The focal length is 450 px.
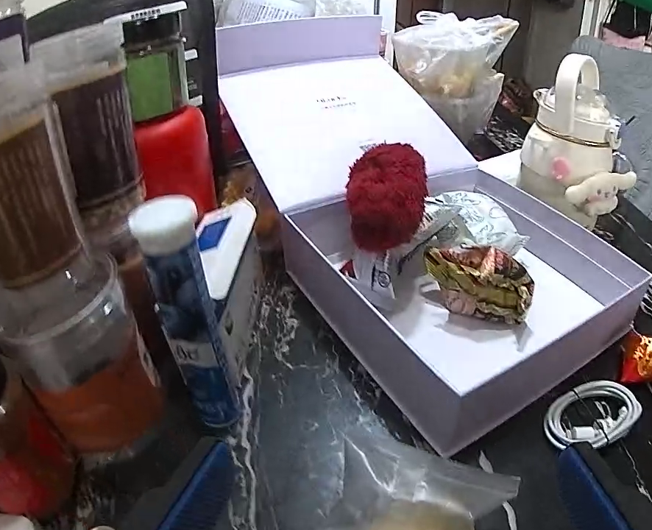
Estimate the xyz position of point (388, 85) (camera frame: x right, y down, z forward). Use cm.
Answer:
(6.8, -21.8, 51.0)

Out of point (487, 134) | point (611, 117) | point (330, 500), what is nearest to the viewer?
point (330, 500)

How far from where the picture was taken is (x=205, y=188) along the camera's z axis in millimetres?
359

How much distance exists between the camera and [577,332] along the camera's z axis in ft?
0.849

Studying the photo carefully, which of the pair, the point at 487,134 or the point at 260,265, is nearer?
the point at 260,265

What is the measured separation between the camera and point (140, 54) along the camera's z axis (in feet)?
0.890

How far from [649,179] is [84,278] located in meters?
0.722

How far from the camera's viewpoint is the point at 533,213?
0.403 metres

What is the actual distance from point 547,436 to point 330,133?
33.7cm

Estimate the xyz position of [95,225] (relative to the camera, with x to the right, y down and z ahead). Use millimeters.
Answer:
(-142, -27, 252)

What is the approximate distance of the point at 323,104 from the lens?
1.527 ft

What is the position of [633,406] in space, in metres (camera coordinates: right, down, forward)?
(0.208, 0.093, 0.244)

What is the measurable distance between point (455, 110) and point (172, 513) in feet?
2.033

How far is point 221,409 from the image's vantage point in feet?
0.867

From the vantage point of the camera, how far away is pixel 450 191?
45.2 centimetres

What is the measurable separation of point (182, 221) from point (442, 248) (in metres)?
0.253

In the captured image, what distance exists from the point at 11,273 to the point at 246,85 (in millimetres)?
349

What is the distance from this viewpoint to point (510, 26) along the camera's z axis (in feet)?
1.805

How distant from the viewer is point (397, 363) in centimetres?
26.5

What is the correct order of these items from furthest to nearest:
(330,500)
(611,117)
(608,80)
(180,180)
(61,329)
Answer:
(608,80) → (611,117) → (180,180) → (330,500) → (61,329)

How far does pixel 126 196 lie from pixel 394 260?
0.213 m

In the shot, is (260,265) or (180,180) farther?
(260,265)

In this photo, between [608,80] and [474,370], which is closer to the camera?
[474,370]
